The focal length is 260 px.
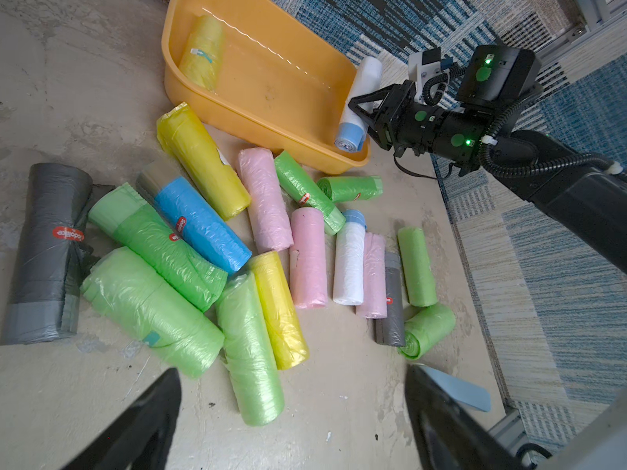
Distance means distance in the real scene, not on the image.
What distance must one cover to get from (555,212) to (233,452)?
0.422 m

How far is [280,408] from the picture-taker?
0.915 feet

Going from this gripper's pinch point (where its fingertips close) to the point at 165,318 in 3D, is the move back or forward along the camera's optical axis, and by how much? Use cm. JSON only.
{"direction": "forward", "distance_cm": 13.7}

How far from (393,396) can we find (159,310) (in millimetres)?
383

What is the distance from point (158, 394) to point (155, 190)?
243mm

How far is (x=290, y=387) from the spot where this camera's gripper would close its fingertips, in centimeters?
27.7

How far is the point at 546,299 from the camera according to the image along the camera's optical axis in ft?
2.067

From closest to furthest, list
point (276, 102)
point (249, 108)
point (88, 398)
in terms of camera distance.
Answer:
point (88, 398)
point (249, 108)
point (276, 102)

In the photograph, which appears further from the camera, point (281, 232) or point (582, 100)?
point (582, 100)

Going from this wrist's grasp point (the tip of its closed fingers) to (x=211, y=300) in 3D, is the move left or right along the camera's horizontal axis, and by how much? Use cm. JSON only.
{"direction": "left", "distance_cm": 10.0}

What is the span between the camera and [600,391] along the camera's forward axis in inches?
22.16

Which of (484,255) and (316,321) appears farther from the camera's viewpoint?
(484,255)

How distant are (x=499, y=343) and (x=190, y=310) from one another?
0.751 meters

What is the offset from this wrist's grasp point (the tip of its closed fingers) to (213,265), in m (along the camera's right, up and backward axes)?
(-0.100, 0.018, -0.178)

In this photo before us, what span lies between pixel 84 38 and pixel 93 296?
0.304m

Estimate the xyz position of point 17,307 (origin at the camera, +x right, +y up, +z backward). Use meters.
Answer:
(-0.226, -0.052, -0.185)

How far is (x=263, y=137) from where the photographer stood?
0.374 m

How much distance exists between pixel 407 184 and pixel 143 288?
599 millimetres

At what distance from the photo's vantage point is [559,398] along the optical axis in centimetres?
60.9

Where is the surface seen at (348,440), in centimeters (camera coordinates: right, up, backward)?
(4.6, -26.1, -36.9)

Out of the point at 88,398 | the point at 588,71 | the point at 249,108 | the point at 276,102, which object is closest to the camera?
the point at 88,398

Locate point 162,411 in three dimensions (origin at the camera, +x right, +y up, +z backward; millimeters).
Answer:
(-46, -50, -78)

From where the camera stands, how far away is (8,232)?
215 millimetres

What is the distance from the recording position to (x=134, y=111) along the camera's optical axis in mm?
311

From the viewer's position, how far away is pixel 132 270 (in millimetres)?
228

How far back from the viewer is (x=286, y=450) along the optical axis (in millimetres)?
314

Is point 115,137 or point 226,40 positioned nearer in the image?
point 115,137
